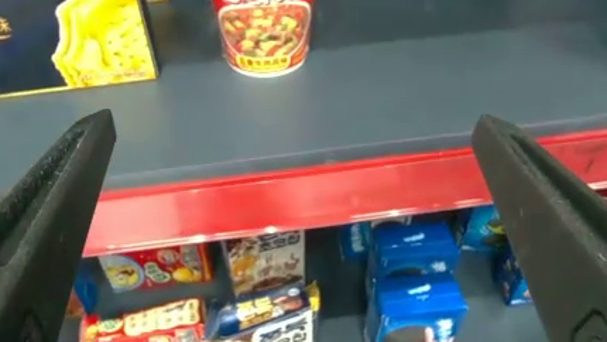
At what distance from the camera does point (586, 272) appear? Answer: About 8 cm.
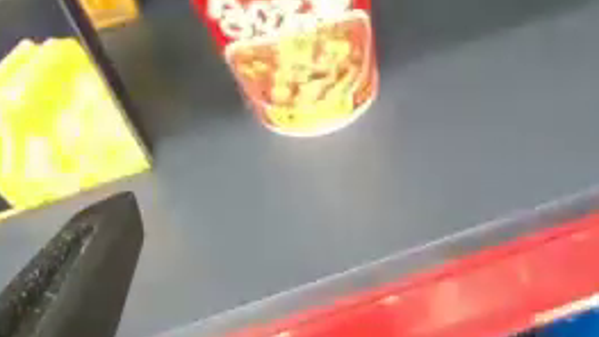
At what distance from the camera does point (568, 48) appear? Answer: About 37 cm.
